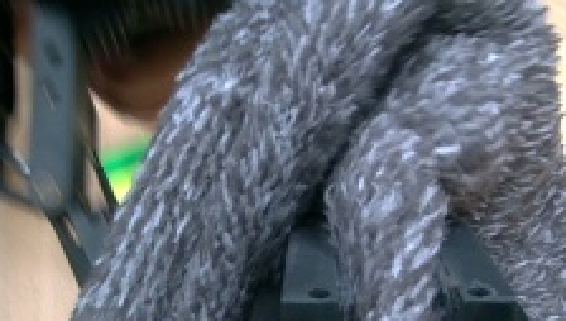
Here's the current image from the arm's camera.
<question>How far back from the lens is the grey fuzzy cloth located at [390, 127]? (Unit: mm) Just the number.</question>
<answer>91</answer>
<question>Determine the distance from the grey fuzzy cloth located at [390, 127] to pixel [11, 294]. (Unit: mm) Just the number.</question>
<answer>223</answer>
<question>Estimate the distance between the camera and pixel [312, 312]. (Unit: mm) Just the number.</question>
<answer>73</answer>
<question>Depth of pixel [59, 104] from the viewer? (Unit: mm) Just the number.</question>
<answer>133</answer>
<question>depth from camera for pixel [322, 299]
(Unit: mm) Just the number.</question>
<answer>74</answer>
